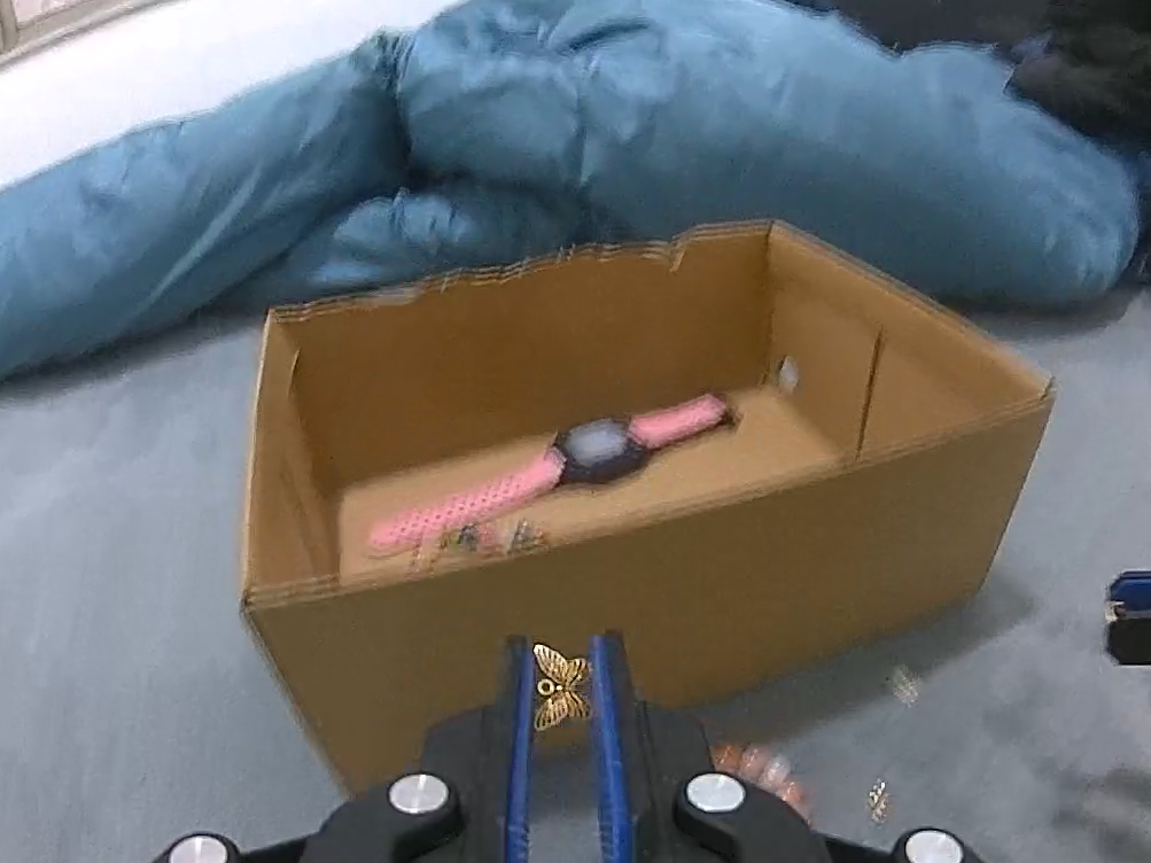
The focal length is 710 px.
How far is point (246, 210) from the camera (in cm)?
57.0
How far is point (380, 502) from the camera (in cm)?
39.1
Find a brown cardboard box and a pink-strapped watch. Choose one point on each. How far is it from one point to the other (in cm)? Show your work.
Brown cardboard box: pixel (853, 507), depth ≈ 21.9 cm
Pink-strapped watch: pixel (605, 450), depth ≈ 38.8 cm
Difference across the image ≈ 7.6 cm
Depth difference = 38.8 - 21.9 = 16.9 cm
Total distance = sqrt(difference across the image^2 + depth difference^2) = sqrt(7.6^2 + 16.9^2) = 18.5 cm
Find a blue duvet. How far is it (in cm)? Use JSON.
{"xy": [541, 118], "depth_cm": 51.0}
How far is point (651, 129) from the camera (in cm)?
47.7
